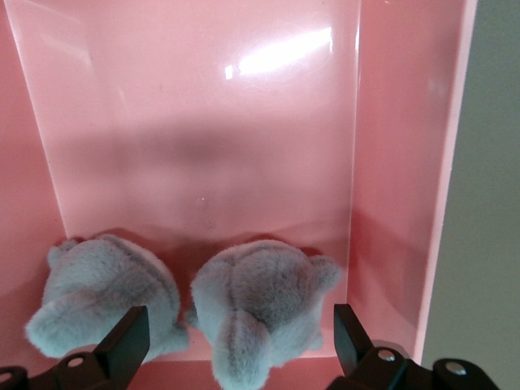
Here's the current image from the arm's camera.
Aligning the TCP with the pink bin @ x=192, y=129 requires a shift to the left.
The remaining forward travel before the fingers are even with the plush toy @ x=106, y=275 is 3.0 cm.
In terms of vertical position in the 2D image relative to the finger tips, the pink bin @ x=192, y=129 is further up.
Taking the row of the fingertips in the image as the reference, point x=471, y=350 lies below it.
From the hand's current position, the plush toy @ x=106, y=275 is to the left.
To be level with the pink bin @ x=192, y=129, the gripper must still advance 6.2 cm.
